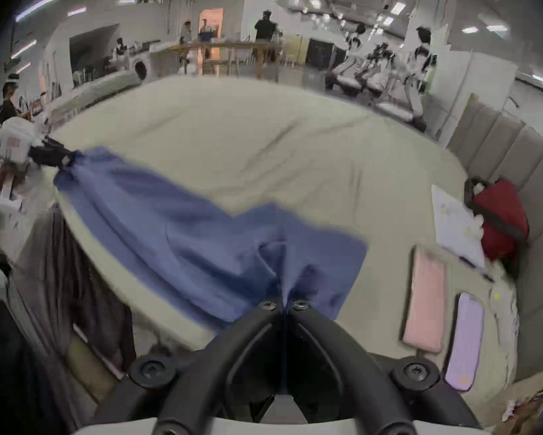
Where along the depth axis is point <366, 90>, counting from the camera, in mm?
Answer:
Point <366, 90> sits about 3448 mm away.
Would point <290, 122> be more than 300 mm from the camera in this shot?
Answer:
yes
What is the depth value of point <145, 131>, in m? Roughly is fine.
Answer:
The camera is 0.42 m from point <145, 131>.
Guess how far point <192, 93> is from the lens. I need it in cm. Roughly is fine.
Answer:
Depth: 69 cm.
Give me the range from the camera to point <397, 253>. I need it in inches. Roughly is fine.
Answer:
The depth is 9 in.
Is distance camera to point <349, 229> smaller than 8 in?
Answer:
no
